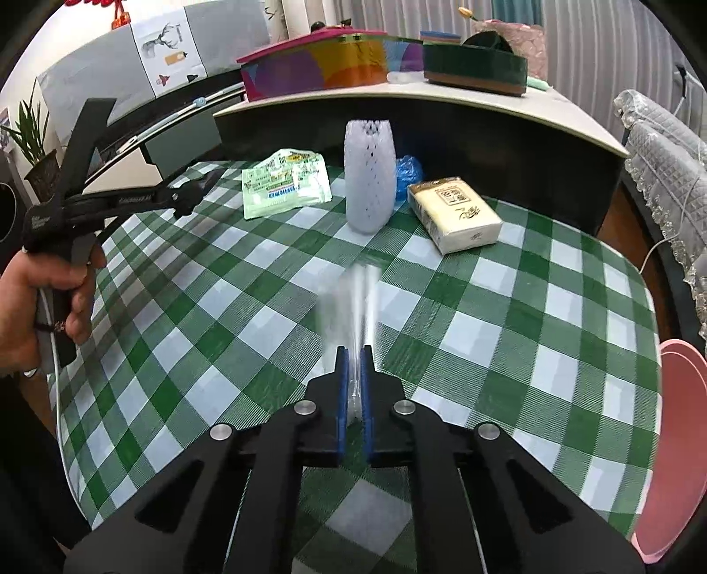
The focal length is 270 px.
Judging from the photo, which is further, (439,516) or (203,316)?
(203,316)

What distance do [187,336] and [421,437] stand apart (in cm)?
18.6

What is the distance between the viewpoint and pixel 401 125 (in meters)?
0.239

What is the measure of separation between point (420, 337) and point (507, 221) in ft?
0.484

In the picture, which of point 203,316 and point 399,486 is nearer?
point 399,486

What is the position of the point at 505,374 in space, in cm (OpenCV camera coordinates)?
(8.7, 4.8, 13.2)

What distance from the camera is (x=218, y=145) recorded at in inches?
45.56

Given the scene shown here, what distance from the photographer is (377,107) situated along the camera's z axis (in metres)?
0.236

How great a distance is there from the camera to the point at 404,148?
257mm

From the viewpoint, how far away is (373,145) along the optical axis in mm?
176

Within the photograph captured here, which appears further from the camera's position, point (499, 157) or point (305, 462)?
point (499, 157)

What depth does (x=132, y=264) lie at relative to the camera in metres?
0.263

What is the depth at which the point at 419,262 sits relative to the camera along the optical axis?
0.646ft

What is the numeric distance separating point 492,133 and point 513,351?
190 millimetres

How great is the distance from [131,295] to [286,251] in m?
0.186

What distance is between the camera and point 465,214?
18.9cm

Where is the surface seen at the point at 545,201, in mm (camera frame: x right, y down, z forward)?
(188, -86, 206)
